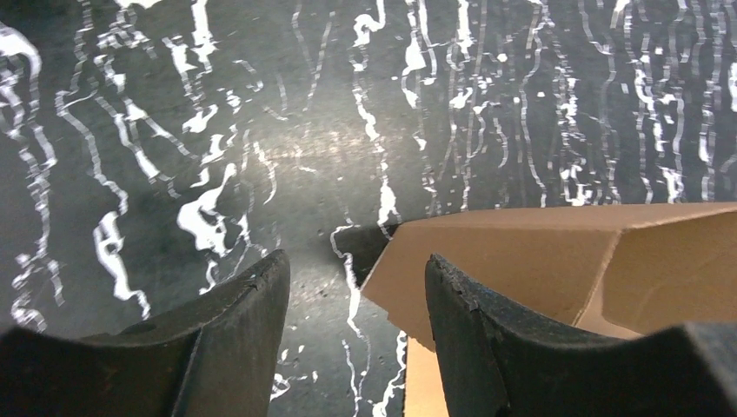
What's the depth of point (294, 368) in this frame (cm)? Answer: 26.2 centimetres
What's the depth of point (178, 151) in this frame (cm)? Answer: 22.8 centimetres
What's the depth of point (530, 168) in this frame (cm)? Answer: 31.9 centimetres
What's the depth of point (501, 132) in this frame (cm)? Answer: 30.6 centimetres
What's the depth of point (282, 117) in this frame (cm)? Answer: 24.8 centimetres
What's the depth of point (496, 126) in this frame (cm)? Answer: 30.5 centimetres
